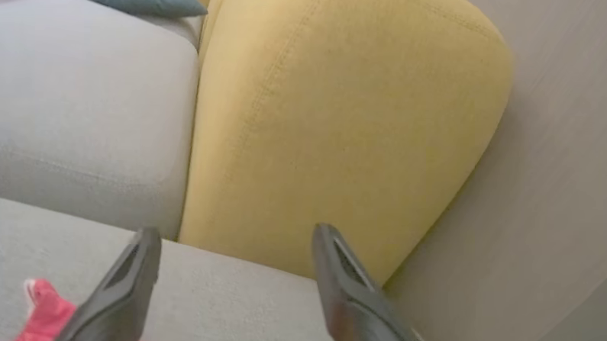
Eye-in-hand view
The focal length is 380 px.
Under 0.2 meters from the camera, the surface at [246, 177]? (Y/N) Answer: N
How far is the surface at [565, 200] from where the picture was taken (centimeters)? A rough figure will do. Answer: 42 centimeters
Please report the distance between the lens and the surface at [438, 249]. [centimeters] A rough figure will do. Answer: 54 centimeters
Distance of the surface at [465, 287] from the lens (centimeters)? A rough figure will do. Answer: 48 centimeters
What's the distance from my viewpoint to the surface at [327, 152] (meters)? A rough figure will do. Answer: 0.44 meters
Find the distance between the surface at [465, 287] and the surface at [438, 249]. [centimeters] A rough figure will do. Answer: 7 centimeters
